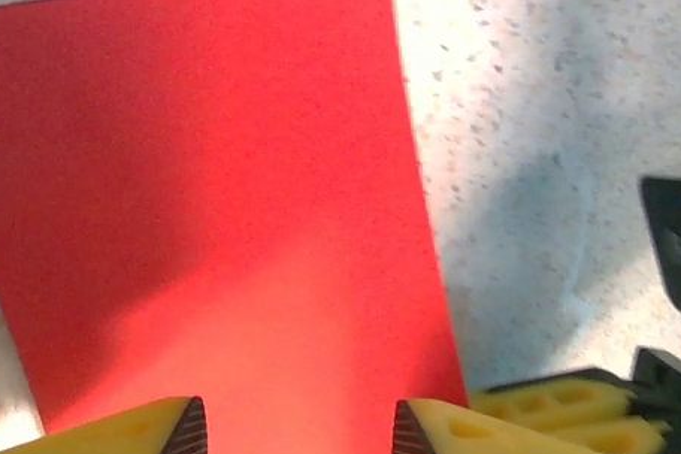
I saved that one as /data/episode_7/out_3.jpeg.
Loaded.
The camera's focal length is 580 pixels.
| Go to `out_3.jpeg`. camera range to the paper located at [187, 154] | 0.106 m |
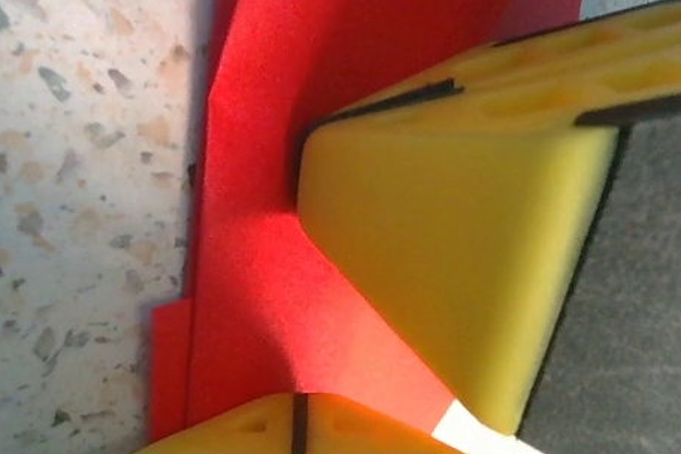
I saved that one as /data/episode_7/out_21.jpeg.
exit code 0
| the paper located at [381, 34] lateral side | right |
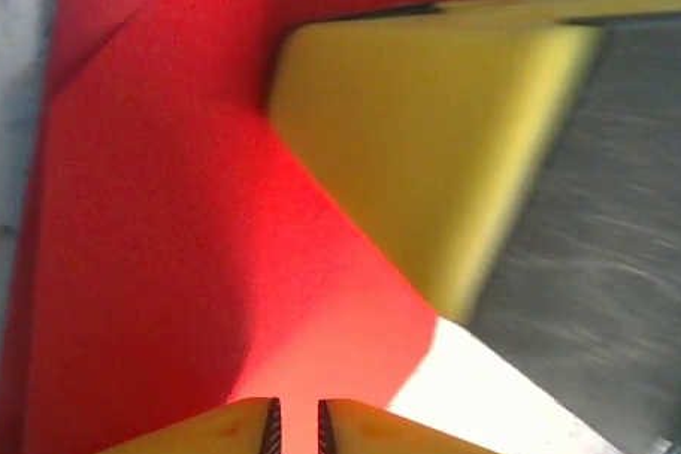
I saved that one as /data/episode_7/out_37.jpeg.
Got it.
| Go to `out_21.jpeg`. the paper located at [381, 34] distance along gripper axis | 0.022 m |
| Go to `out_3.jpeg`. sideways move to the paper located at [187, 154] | left: 0.021 m |
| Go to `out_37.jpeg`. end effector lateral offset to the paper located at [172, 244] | left: 0.018 m |
